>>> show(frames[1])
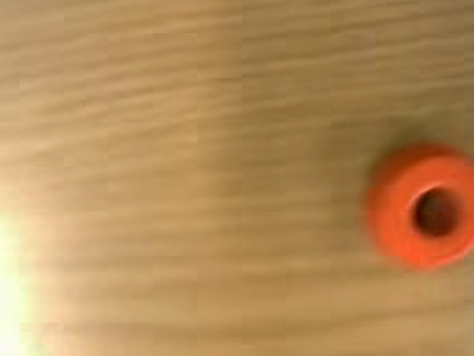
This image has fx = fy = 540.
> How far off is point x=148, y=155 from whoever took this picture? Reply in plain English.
Relative to the camera, point x=148, y=155 sits at a depth of 7.4 inches.
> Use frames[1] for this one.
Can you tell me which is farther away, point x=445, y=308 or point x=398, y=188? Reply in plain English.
As for point x=445, y=308 and point x=398, y=188, the farther away is point x=445, y=308.
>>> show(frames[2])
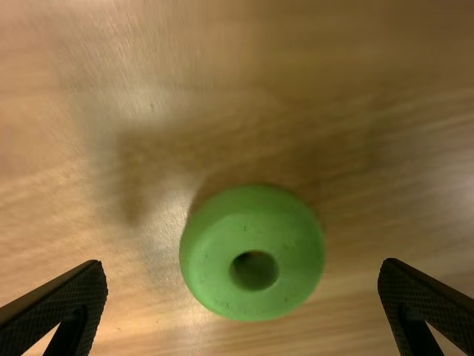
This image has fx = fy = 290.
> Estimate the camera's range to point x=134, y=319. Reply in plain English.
Point x=134, y=319 sits 5.2 inches from the camera.
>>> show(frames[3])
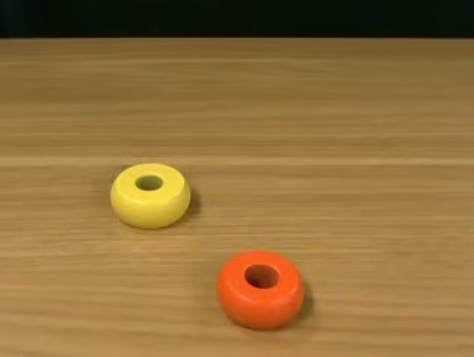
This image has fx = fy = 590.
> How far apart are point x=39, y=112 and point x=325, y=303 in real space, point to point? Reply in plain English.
The distance from point x=39, y=112 to point x=325, y=303 is 11.1 inches.
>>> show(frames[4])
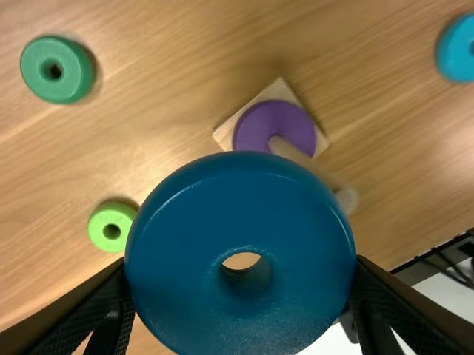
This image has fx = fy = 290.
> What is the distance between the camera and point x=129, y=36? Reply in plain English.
Point x=129, y=36 has a depth from the camera of 10.3 inches.
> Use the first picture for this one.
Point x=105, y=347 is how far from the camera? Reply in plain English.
Point x=105, y=347 is at a depth of 7.8 inches.
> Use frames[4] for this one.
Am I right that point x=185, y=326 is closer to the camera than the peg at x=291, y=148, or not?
yes
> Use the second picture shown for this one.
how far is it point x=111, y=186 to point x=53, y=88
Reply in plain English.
From point x=111, y=186 to point x=53, y=88 it is 1.5 inches.
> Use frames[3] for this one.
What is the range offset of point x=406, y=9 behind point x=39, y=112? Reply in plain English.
The distance from the camera to point x=406, y=9 minus the distance to point x=39, y=112 comes out to 10.0 inches.
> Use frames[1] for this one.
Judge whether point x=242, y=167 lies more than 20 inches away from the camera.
no
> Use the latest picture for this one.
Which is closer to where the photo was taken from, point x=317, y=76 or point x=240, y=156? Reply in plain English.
Point x=317, y=76 and point x=240, y=156 differ in depth, and the closer of them is point x=240, y=156.
